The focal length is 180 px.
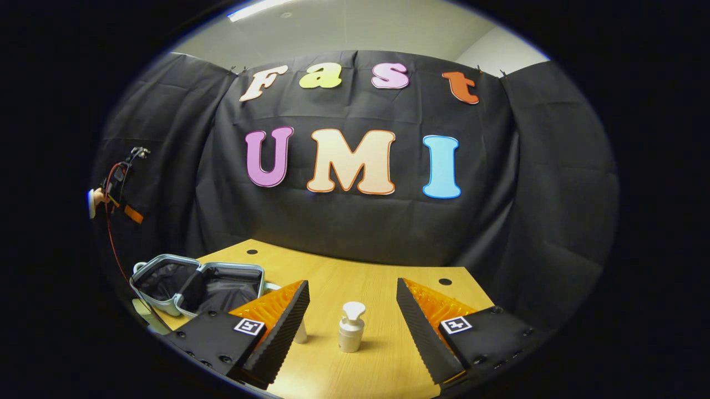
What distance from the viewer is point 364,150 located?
704 mm

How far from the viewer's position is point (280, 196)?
0.758 metres

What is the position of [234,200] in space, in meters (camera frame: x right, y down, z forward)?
(-0.656, -0.027, 0.803)

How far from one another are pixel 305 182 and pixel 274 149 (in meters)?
0.253

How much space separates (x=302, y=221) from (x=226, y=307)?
527mm

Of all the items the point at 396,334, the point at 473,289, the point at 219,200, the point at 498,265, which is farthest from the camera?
the point at 219,200

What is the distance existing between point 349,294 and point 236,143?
3.256ft

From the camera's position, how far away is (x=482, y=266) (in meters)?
0.679

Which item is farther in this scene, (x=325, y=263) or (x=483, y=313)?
(x=325, y=263)

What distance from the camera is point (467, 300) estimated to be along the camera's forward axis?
1.425ft

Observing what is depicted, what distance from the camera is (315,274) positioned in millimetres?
623

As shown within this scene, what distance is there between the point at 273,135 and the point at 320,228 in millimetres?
547

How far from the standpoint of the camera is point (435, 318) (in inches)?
2.98

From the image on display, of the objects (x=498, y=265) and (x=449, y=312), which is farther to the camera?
(x=498, y=265)

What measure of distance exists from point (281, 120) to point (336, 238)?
2.284 ft

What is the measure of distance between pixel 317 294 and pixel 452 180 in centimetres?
71.7

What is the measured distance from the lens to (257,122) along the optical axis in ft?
2.420

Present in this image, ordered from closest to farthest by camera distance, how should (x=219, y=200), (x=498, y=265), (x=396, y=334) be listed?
(x=396, y=334) → (x=498, y=265) → (x=219, y=200)

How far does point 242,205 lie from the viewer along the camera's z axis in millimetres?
800

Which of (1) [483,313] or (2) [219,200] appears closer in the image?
(1) [483,313]

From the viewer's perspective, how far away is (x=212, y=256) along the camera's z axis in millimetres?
551

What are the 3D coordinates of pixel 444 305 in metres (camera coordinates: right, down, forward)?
(0.059, 0.076, 0.090)

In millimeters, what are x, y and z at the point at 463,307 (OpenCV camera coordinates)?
(71, 76, 81)
